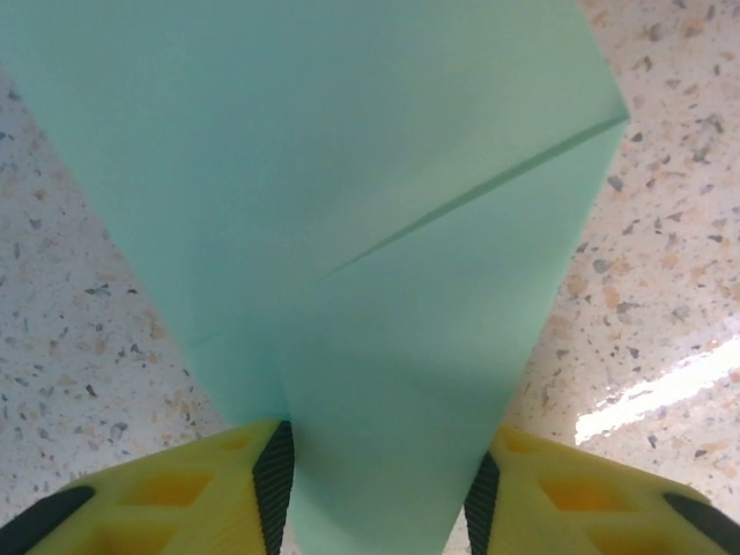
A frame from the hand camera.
straight-line distance pixel x=119, y=42 to the paper plane located at x=347, y=174	57 mm
estimated depth of the paper plane located at x=347, y=174	92 mm
pixel x=456, y=402 distance from viewpoint	95 mm
